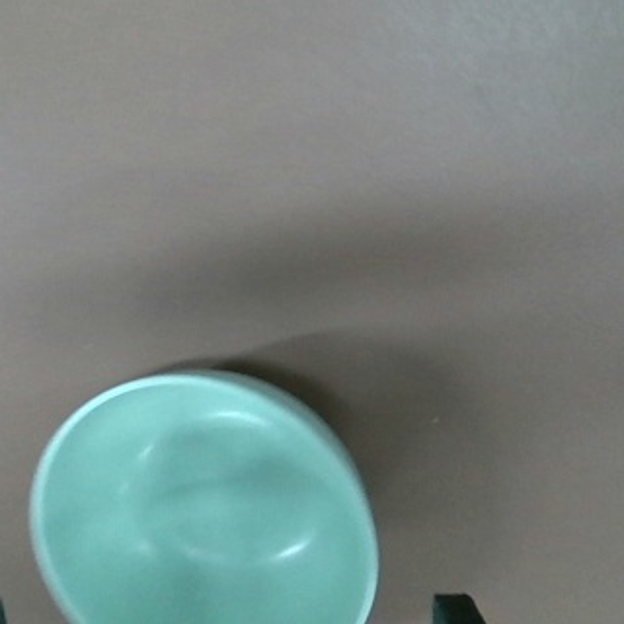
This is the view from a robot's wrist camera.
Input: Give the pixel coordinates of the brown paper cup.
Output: No brown paper cup visible
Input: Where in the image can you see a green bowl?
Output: x=205, y=531
